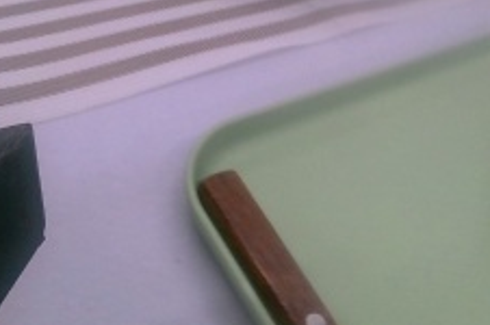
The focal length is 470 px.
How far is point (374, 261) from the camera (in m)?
0.17
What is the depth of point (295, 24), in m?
0.27
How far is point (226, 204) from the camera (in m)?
0.16
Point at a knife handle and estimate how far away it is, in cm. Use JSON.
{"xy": [285, 289], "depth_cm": 14.4}
